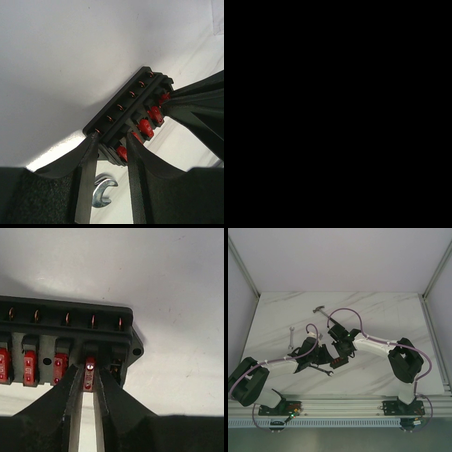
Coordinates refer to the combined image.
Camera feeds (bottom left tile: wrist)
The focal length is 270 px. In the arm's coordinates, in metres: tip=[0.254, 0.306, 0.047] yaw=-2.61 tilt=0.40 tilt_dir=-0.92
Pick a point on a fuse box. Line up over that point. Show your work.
Fuse box: pixel (53, 332)
Going straight down, the gripper lands at: (82, 369)
Error right in the picture ~ -0.017 m
Error up in the picture ~ 0.018 m
Picture right, in the arm's axes = (cos(yaw), sin(yaw)) = (cos(-2.61), sin(-2.61)) = (-0.862, -0.507)
Picture up, in the arm's axes = (-sin(yaw), cos(yaw)) = (0.507, -0.862)
Move = error right * picture right + error up * picture up = -0.017 * (-0.862, -0.507) + 0.018 * (0.507, -0.862) = (0.024, -0.007) m
Target = tip + move = (0.254, 0.306) + (0.024, -0.007) = (0.278, 0.299) m
Distance to move = sqrt(0.024**2 + (-0.007)**2) = 0.025 m
Already lined up (within 0.02 m)? 0.025 >= 0.02, so no
